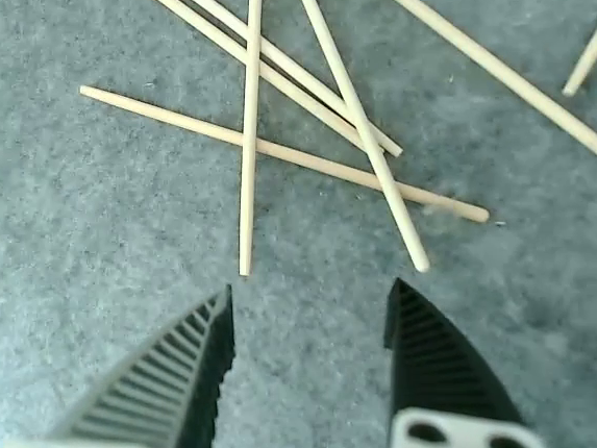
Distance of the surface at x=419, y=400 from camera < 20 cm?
yes

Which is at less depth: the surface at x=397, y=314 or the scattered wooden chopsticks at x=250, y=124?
The surface at x=397, y=314 is the nearer one.

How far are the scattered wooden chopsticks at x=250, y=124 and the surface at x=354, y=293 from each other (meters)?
approx 0.082 m

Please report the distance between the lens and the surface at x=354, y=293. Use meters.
The camera is 0.192 m from the surface at x=354, y=293.

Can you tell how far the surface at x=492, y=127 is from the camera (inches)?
7.2 in.

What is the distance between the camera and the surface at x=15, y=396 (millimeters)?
I'd say 220 mm.

